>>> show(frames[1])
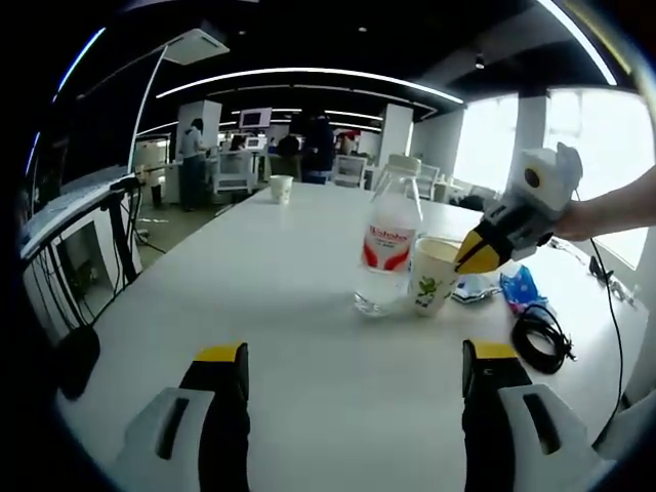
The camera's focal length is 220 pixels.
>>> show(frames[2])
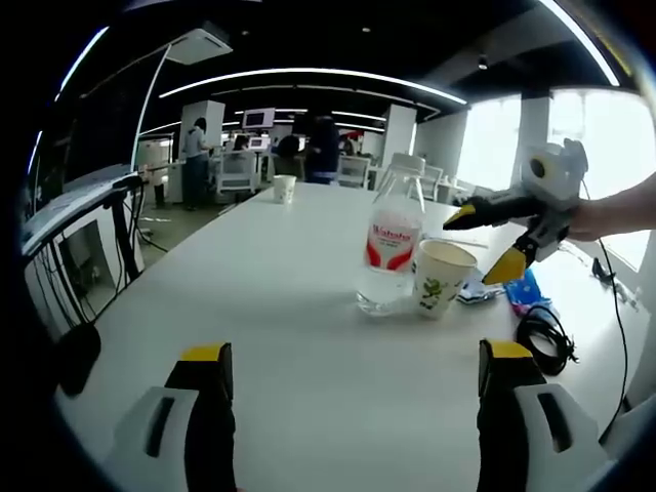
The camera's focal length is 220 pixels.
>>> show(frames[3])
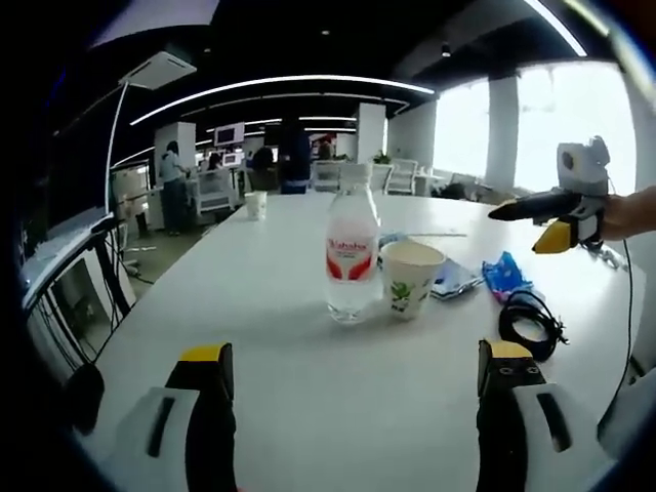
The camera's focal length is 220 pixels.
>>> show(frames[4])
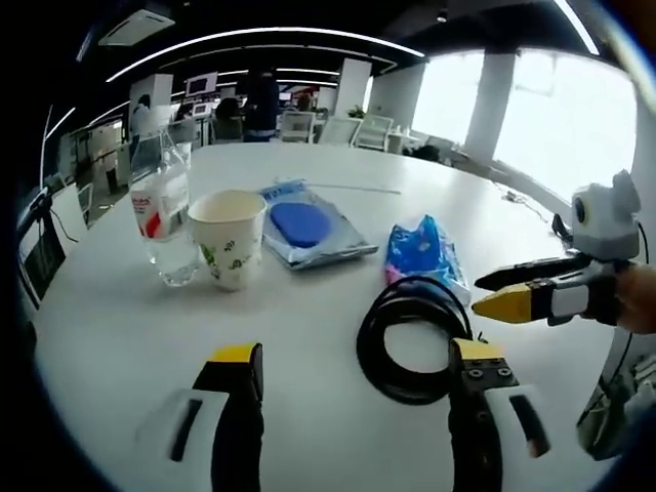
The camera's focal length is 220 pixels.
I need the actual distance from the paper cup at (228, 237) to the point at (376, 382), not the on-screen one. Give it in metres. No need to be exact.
0.16 meters
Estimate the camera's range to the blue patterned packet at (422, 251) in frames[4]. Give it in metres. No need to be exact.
0.27 meters
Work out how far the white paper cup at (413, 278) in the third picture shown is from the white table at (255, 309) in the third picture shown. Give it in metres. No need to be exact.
0.20 meters
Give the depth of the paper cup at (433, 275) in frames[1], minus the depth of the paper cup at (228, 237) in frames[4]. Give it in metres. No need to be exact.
0.07 meters
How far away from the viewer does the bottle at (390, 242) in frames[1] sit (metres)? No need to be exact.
0.20 meters
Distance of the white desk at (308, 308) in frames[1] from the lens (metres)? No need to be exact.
0.24 meters
